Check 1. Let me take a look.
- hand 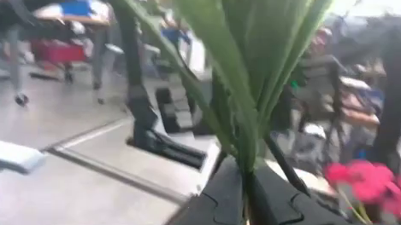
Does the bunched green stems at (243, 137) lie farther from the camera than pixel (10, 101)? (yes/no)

No

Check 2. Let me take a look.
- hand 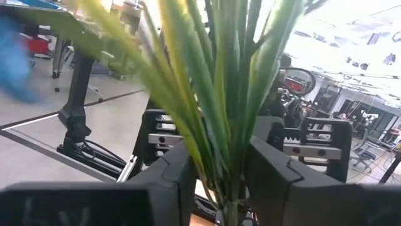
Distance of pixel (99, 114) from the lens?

Estimated at 9.3 feet.

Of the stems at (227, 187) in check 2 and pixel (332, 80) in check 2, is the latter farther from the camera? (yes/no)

Yes

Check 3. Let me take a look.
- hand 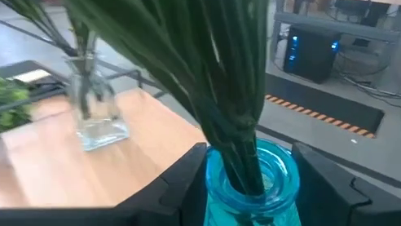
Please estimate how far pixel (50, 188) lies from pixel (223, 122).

About 0.8 feet apart.

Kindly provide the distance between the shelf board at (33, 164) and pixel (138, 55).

That's roughly 1.0 feet.

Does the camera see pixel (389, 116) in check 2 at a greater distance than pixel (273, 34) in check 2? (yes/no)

Yes

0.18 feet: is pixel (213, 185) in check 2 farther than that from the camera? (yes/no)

Yes

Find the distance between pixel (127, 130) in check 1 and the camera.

The depth is 9.5 feet.

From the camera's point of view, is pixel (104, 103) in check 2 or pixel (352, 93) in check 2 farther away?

Pixel (352, 93) in check 2 is more distant.

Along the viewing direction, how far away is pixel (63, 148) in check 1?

About 7.7 feet.

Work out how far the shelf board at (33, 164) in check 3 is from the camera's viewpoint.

It's 1.0 feet away.

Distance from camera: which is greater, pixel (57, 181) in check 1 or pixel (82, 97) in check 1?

Pixel (82, 97) in check 1.

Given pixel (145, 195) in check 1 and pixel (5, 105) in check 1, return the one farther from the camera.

My answer is pixel (5, 105) in check 1.

